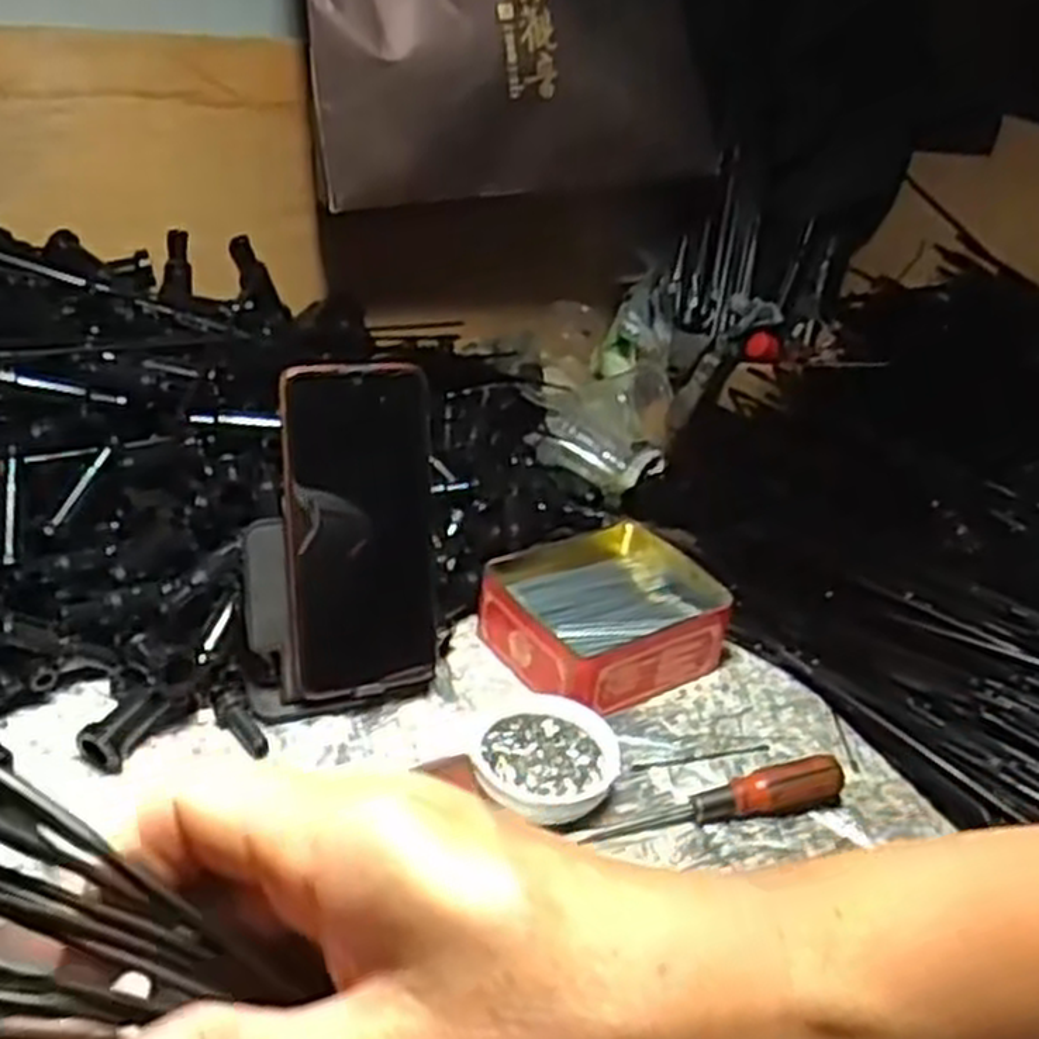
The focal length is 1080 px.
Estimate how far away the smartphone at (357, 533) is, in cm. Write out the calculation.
Edges: (353, 363), (359, 697)
True size across the line of sight ≈ 17.1 cm
Apparent size = sqrt((359 - 353)^2 + (697 - 363)^2) = 334 px
Depth = focal length * true size / apparent size = 1080 * 17.1 / 334 = 55.3 cm
